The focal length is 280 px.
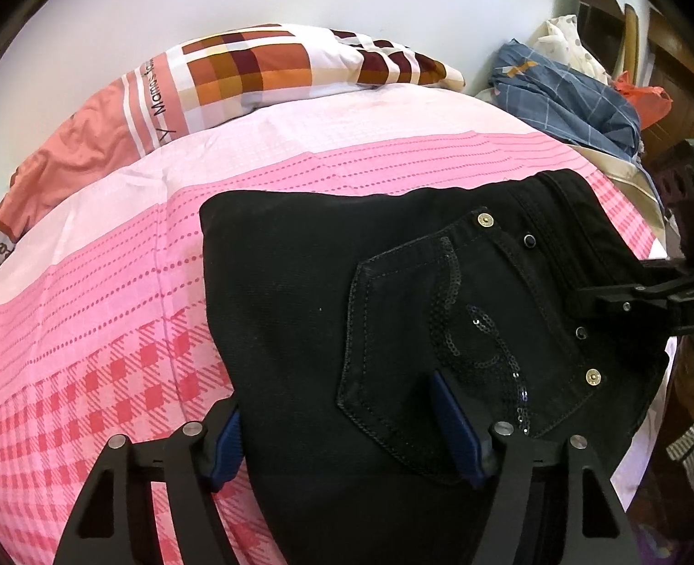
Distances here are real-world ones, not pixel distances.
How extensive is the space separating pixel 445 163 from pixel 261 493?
294mm

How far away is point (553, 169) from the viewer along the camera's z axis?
0.950 ft

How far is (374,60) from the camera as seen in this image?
368 millimetres

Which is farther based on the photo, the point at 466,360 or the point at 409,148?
the point at 409,148

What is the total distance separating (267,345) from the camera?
4.05 inches

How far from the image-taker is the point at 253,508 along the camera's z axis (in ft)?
0.288

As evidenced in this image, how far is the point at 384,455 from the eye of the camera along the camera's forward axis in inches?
3.38

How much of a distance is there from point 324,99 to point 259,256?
1.170 feet

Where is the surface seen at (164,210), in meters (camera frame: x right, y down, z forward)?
(-0.157, -0.064, 0.201)

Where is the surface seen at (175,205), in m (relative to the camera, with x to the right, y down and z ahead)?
(-0.147, -0.068, 0.204)

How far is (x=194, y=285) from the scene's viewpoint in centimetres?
15.6

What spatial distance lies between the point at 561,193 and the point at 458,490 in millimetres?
179

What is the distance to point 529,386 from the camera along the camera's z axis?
99 millimetres

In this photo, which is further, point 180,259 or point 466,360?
point 180,259

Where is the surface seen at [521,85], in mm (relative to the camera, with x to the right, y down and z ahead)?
(471, -545, 515)

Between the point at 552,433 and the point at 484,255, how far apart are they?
96 millimetres

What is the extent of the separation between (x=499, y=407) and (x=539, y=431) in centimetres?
2.5

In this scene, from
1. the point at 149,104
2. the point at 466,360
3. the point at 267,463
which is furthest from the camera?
the point at 149,104

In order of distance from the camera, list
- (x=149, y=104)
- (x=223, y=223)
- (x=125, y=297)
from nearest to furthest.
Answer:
1. (x=223, y=223)
2. (x=125, y=297)
3. (x=149, y=104)

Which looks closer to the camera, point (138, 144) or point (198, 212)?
point (198, 212)

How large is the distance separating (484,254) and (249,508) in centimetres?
16.7

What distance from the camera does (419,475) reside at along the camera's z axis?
81mm

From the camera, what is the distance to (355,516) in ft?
0.232
